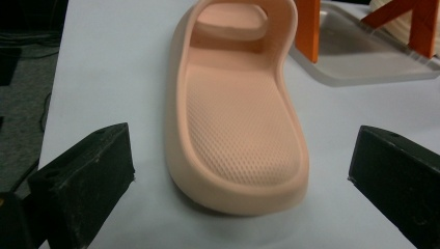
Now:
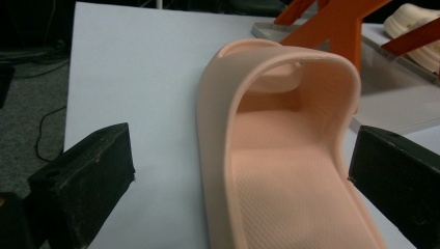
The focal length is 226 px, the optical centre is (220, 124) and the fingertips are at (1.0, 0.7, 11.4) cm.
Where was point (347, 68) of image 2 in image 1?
[286, 1]
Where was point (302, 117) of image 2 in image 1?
[261, 56]
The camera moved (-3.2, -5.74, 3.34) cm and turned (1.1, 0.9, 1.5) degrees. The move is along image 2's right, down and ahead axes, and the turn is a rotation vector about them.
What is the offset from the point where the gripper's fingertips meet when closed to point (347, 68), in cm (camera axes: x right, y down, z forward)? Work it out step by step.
Same point in image 1: (286, 1)
Lens distortion: small
With the camera's turn undone = (286, 1) rotated by (-1.1, -0.9, -1.5) degrees = (278, 5)
Parallax in x = 278 − 347 = -69 px
Pixels from centre = 278 − 220 = 58 px
Depth = (focal length × move right − pixels from centre × move ahead) ÷ parallax = (226 × (-3.2) − 58 × 3.34) ÷ (-69) = (-723.2 − 193.72) ÷ (-69) = -916.92 ÷ (-69) = 13.3 cm
Right of the camera = (x − centre x) × depth ÷ focal length = (347 − 220) × 13.3 ÷ 226 = 7.5 cm
Down from the camera = (y − centre y) × depth ÷ focal length = (68 − 124) × 13.3 ÷ 226 = -3.3 cm
Offset = (right, down, depth) − fingertips = (7.5, -3.3, 13.3) − (1.0, 0.7, 11.4) = (6.5, -4.0, 1.9) cm
Between the fingers? no
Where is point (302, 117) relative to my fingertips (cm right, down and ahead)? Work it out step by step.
Same point in image 1: (261, 56)
Lens distortion: small
With the camera's turn undone = (261, 56) rotated by (-1.1, -0.9, -1.5) degrees = (255, 60)
Parallax in y = 60 − 117 = -57 px
Pixels from centre = 60 − 124 = -64 px
Depth = (focal length × move down − pixels from centre × move ahead) ÷ parallax = (226 × (-5.74) − (-64) × 3.34) ÷ (-57) = (-1297.24 − (-213.76)) ÷ (-57) = -1083.48 ÷ (-57) = 19.0 cm
Right of the camera = (x − centre x) × depth ÷ focal length = (302 − 220) × 19.0 ÷ 226 = 6.9 cm
Down from the camera = (y − centre y) × depth ÷ focal length = (117 − 124) × 19.0 ÷ 226 = -0.6 cm
Offset = (right, down, depth) − fingertips = (6.9, -0.6, 19.0) − (1.0, 0.7, 11.4) = (5.9, -1.3, 7.6) cm
Between the fingers? no
